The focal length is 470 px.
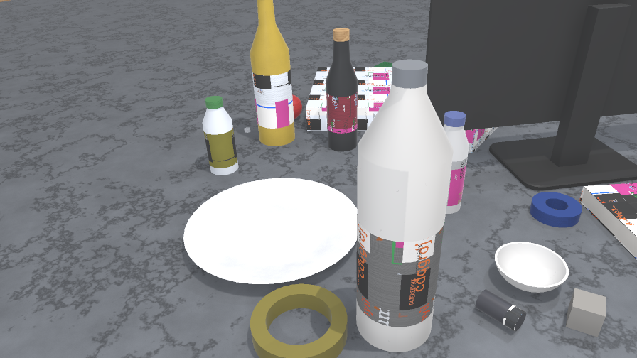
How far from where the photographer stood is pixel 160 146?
98.7cm

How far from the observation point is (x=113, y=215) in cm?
77.2

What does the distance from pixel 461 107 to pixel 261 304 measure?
0.46 meters

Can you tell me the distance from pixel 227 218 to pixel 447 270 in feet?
1.12

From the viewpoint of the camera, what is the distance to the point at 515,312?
531 millimetres

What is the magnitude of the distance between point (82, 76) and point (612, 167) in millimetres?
1400

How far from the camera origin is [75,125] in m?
1.10

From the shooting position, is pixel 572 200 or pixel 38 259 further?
pixel 572 200

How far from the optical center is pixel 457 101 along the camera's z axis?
2.526 ft

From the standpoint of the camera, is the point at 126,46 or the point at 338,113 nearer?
the point at 338,113

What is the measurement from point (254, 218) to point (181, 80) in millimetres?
759

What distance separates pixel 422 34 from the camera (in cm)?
170.3

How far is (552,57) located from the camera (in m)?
0.76

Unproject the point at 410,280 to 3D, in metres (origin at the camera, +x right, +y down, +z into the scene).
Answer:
(0.091, 0.101, 0.466)

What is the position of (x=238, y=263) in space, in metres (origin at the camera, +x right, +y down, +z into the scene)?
(-0.110, 0.117, 0.647)

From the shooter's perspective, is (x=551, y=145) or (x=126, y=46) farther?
(x=126, y=46)

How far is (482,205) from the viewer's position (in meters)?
0.76

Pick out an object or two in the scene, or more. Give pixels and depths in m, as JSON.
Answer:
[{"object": "bottle", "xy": [401, 213], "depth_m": 0.425}, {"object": "cube", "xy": [586, 312], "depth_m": 0.520}, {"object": "plate", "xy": [271, 231], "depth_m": 0.713}]
